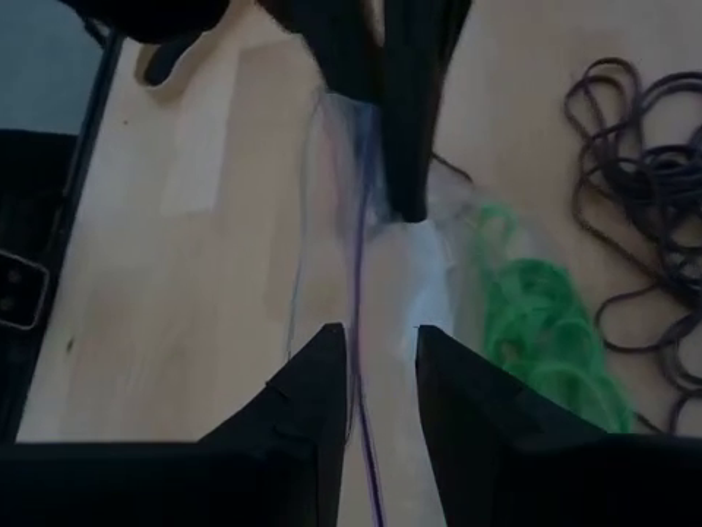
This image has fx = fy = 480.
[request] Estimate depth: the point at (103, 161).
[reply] 35.1 cm
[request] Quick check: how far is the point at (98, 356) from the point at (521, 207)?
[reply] 25.9 cm
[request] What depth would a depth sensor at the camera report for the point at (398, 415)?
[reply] 22.3 cm
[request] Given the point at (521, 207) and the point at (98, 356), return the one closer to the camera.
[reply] the point at (521, 207)
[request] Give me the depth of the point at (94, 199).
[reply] 33.8 cm
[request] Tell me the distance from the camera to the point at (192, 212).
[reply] 30.5 cm
